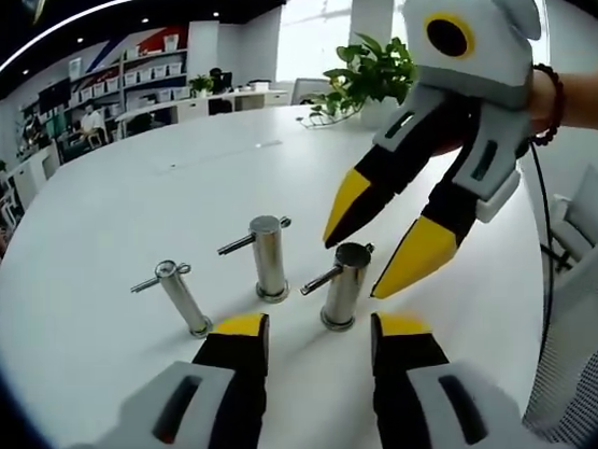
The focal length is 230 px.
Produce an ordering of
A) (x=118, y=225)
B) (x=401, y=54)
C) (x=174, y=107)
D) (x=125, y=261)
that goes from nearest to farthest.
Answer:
1. (x=125, y=261)
2. (x=118, y=225)
3. (x=401, y=54)
4. (x=174, y=107)

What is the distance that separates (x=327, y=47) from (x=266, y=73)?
180.1 centimetres

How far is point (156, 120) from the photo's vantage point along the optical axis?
3.092m

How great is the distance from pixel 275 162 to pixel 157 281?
340 millimetres

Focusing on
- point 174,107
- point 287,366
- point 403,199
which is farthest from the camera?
point 174,107

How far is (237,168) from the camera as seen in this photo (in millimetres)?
383

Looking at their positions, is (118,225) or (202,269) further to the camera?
(118,225)

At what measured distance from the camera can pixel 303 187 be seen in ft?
1.068

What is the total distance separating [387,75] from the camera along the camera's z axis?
57.5cm

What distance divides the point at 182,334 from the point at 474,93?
9.72 inches

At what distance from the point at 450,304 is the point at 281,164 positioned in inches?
13.57

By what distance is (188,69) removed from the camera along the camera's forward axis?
3.797m

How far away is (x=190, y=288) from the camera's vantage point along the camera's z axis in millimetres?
174

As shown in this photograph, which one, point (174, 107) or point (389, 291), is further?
point (174, 107)

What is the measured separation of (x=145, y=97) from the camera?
129.49 inches

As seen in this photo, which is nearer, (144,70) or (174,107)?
(174,107)

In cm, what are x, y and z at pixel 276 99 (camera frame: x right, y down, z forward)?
(-35.7, -186.3, 304.5)

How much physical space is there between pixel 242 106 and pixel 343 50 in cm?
310.6

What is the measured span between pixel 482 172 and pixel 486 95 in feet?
0.159

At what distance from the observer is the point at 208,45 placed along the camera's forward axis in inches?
149.01

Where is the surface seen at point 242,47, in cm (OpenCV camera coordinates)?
(-151.6, -438.3, 432.2)

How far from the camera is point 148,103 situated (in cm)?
338.5

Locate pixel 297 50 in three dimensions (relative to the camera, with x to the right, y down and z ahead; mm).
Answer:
(-86, -3077, 3174)
